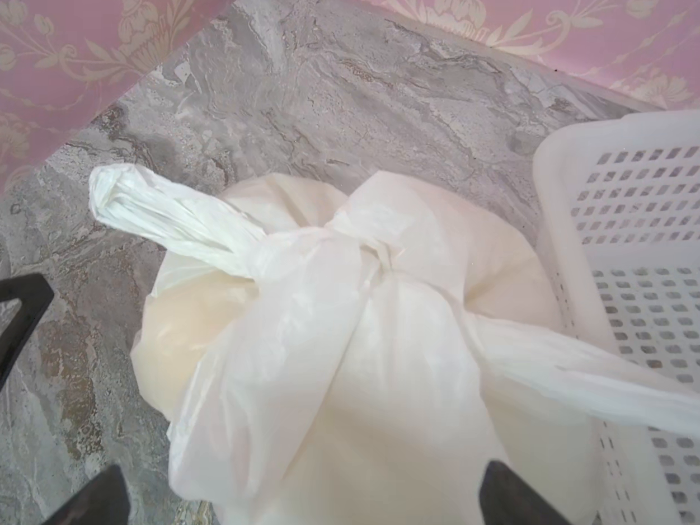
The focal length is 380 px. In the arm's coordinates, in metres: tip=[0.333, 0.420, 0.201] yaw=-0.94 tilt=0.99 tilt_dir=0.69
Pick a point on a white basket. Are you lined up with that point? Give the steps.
White basket: pixel (687, 242)
Going straight down, the gripper lands at: (324, 495)
Error right in the picture ≈ 0.286 m
Error up in the picture ≈ 0.155 m
Picture right, in the arm's axes = (cos(yaw), sin(yaw)) = (cos(-0.94), sin(-0.94)) = (0.590, -0.808)
Picture up, in the arm's axes = (-sin(yaw), cos(yaw)) = (0.808, 0.590)
Move = error right · picture right + error up · picture up = 0.286 · (0.590, -0.808) + 0.155 · (0.808, 0.590) = (0.294, -0.140) m
New position = tip + move = (0.333, 0.420) + (0.294, -0.140) = (0.627, 0.280) m
Length of the move = √(0.294² + (-0.140)²) = 0.326 m
Lined up (within 0.02 m)? 0.326 ≥ 0.02, so no
